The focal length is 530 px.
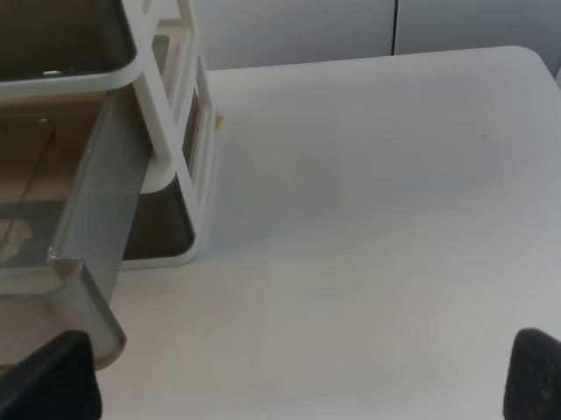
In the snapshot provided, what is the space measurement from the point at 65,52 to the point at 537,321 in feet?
1.257

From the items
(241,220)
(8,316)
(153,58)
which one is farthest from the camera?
(241,220)

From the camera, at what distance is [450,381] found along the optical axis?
38.5 cm

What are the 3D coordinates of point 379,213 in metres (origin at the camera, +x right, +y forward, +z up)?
(0.088, 0.487, -0.003)

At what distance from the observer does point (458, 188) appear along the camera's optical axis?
50.2 cm

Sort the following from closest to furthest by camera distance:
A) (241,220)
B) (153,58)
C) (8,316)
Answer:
(8,316) < (153,58) < (241,220)

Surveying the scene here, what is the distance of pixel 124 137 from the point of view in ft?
1.143

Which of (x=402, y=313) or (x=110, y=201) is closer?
(x=110, y=201)

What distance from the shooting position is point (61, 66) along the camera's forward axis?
332mm

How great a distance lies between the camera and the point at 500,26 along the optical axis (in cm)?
75.2

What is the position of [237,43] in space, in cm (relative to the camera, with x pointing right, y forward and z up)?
(-6.3, 75.8, 23.7)

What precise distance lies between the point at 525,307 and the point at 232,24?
526 mm

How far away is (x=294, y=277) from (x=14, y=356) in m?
0.222

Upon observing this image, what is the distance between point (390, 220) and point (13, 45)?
1.056 ft

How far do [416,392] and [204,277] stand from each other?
18.9cm

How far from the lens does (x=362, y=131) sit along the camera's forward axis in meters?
0.558

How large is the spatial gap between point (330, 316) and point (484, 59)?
0.385m

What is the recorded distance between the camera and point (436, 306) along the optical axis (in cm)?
42.4

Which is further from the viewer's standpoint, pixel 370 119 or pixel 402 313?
pixel 370 119

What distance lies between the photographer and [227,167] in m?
0.533

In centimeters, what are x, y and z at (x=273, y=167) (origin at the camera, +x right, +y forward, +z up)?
(-0.9, 53.1, 4.3)

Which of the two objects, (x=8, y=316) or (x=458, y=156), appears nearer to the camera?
(x=8, y=316)

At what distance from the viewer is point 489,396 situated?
0.377 meters
